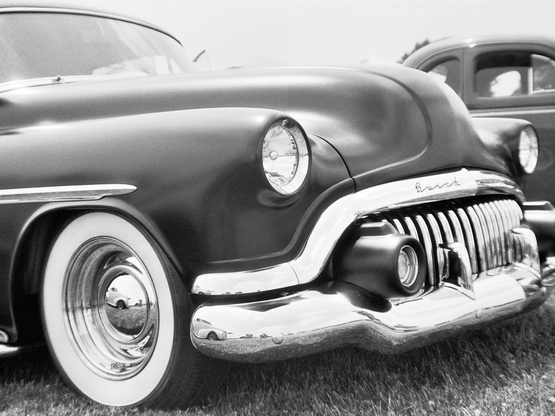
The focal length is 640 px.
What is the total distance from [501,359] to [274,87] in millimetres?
1282

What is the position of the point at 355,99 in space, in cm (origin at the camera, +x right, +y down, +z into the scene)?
(27, -38, 222)

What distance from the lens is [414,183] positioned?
207 cm

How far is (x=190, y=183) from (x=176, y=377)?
554mm

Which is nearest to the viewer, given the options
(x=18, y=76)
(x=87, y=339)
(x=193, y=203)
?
(x=193, y=203)

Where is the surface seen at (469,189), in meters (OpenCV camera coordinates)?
(0.68, -0.07, 2.26)

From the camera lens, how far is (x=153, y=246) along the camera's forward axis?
179 cm

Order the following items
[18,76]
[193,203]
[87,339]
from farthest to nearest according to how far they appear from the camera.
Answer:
[18,76], [87,339], [193,203]

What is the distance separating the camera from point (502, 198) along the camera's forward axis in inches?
99.6

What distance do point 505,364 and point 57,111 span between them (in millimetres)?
1854

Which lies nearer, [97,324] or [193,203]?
[193,203]

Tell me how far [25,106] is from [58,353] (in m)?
0.92

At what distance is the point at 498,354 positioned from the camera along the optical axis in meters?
2.35

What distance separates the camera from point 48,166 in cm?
199

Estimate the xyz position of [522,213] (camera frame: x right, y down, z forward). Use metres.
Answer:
(1.02, 0.02, 2.63)

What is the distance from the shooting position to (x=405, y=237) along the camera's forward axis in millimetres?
1793

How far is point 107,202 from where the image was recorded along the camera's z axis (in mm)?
1825

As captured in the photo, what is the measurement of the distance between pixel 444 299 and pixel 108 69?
5.42 ft

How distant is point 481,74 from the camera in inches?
177

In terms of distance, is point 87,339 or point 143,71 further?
point 143,71

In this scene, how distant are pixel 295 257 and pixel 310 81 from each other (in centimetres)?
77

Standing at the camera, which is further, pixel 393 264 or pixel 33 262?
pixel 33 262

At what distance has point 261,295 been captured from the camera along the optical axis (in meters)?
1.73
